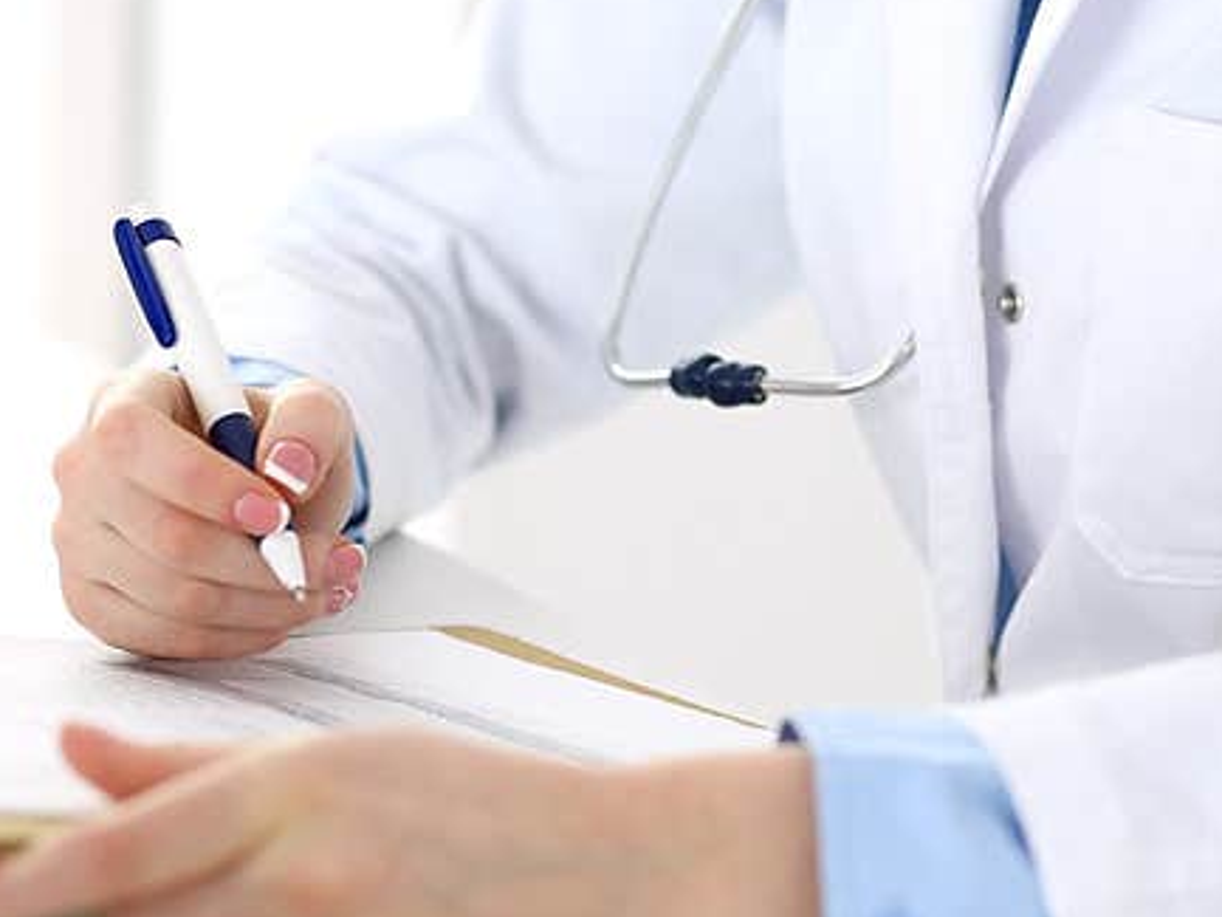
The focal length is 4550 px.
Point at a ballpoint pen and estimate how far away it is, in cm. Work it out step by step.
Location: (198, 362)
Edges: (131, 213), (303, 593)
Apparent size = √((303 - 131)² + (593 - 213)²) = 417 px
True size ≈ 13.0 cm
Distance from the camera = focal length · true size / apparent size = 4550 · 13.0 / 417 = 141.8 cm
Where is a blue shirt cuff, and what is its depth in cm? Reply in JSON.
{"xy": [921, 870], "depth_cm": 106.4}
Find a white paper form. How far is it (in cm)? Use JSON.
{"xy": [294, 689], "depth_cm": 132.6}
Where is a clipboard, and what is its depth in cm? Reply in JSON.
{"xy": [26, 828], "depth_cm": 104.3}
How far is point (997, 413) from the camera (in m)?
1.51
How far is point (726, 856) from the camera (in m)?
1.06
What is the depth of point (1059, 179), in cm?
146.5
